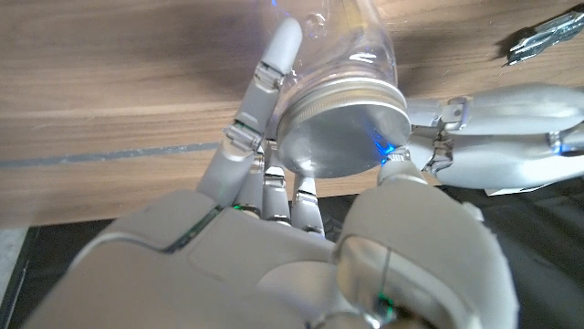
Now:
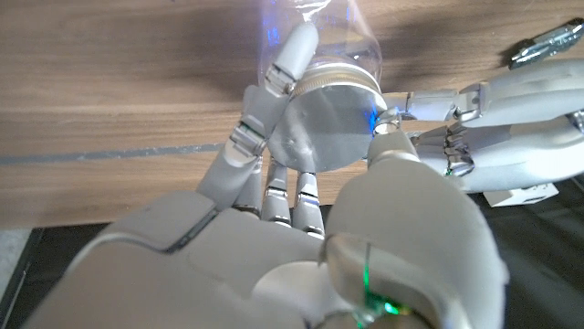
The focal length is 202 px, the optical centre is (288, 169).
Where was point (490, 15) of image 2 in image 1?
[488, 3]
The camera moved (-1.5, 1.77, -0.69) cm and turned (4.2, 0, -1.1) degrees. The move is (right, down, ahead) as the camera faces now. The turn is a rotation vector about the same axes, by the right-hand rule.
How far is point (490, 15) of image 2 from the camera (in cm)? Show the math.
Same point in image 1: (488, 3)
Lens distortion: small, but non-square pixels can throw off triangulation
Depth ≈ 18.2 cm
